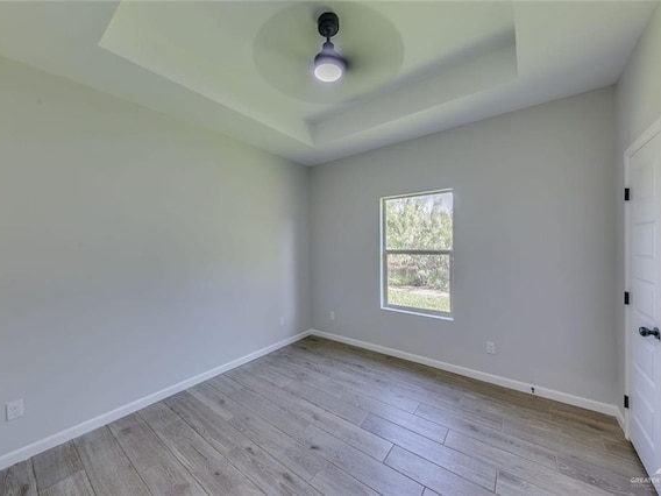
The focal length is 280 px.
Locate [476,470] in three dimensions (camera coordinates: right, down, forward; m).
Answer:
(0.89, 1.37, 1.72)

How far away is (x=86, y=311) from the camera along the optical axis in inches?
82.3

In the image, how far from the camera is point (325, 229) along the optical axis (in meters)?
4.07

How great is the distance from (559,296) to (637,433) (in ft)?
3.25

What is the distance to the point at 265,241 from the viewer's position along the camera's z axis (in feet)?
11.7

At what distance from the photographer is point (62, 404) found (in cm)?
197

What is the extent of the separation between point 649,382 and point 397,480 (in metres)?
1.58

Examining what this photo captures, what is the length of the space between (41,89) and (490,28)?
314 centimetres

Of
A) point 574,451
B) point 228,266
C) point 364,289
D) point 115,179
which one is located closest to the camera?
point 574,451

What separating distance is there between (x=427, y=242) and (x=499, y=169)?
3.34ft

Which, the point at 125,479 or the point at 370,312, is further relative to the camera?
the point at 370,312

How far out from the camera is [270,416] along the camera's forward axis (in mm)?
2274

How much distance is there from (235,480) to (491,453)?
1.65 m

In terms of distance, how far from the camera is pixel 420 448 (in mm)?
1909

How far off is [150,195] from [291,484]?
2.48 meters

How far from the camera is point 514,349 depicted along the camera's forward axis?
8.67 feet

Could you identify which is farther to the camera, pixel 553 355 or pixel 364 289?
pixel 364 289

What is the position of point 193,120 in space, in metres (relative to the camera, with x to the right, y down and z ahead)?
(-1.35, -1.25, 2.69)

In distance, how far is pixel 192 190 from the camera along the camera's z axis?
278cm

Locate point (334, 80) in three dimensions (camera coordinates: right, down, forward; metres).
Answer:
(0.02, -1.10, 1.83)

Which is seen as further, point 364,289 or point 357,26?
point 364,289

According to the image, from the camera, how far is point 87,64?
1.84 m

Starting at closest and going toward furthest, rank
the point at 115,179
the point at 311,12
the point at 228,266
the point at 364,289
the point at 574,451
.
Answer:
the point at 311,12 → the point at 574,451 → the point at 115,179 → the point at 228,266 → the point at 364,289
